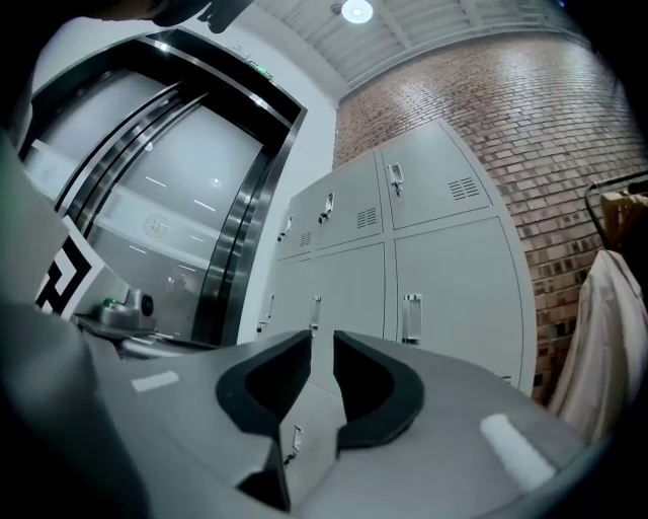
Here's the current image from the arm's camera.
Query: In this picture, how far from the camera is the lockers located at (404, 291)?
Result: 0.325 m
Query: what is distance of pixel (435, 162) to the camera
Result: 0.359 m
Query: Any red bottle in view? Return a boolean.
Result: false
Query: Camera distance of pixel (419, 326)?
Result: 0.274 m
